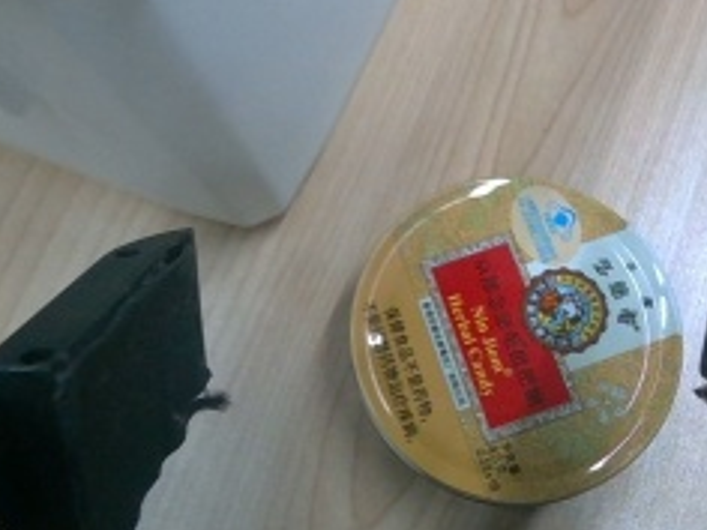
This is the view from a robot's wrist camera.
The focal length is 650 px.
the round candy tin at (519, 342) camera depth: 5.3 inches.
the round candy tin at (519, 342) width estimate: 2.6 inches.
